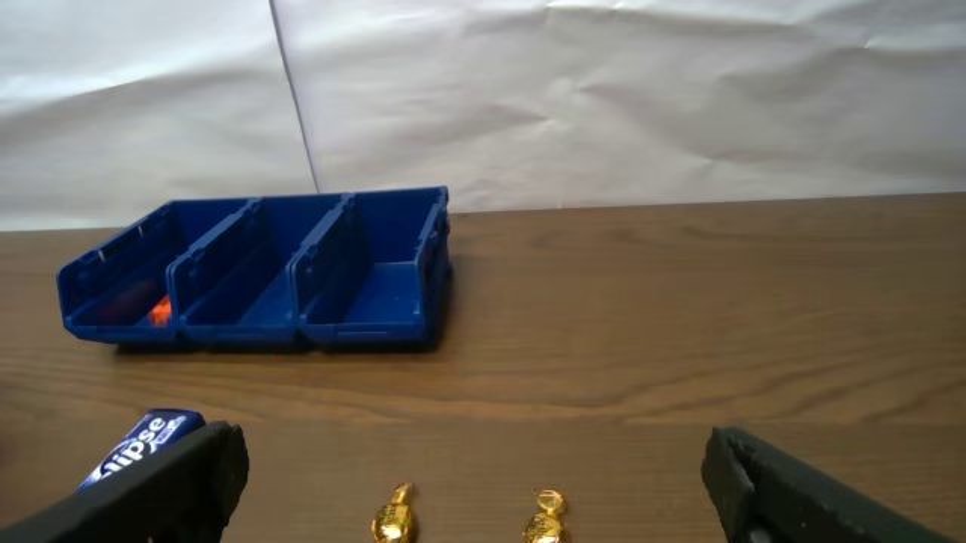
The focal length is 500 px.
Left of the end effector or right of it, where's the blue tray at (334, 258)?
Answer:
Left, judging by the image.
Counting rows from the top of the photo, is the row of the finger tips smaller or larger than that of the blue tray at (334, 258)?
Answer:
The row number is larger for the finger tips.
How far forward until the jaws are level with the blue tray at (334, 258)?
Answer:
Approx. 30.7 cm.
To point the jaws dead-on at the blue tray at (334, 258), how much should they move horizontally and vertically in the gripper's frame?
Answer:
Shift 13.2 cm left and 11.5 cm down.
